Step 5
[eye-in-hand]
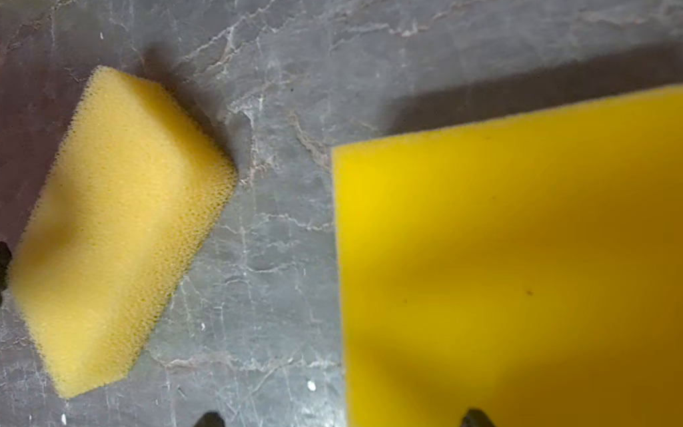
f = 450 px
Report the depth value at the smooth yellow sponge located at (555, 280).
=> About 3.7 inches.
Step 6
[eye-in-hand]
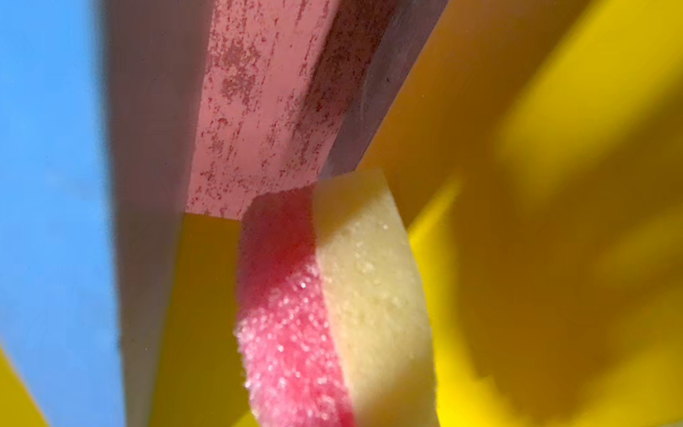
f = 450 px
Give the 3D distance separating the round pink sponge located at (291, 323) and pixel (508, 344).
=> It's about 4.4 inches.
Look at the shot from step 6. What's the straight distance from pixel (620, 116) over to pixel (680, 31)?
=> Best guess: 0.9 inches.
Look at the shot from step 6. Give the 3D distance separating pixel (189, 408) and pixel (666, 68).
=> Just about 11.8 inches.
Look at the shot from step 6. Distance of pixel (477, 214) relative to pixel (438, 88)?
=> ~3.1 inches
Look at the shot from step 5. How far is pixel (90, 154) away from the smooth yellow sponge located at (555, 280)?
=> About 6.7 inches, straight-line.
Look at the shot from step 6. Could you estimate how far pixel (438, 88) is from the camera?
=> It's roughly 9.3 inches from the lens.
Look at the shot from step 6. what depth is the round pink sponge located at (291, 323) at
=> 3.1 inches.
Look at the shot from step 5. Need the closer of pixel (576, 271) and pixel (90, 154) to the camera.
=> Pixel (576, 271) is the nearer one.
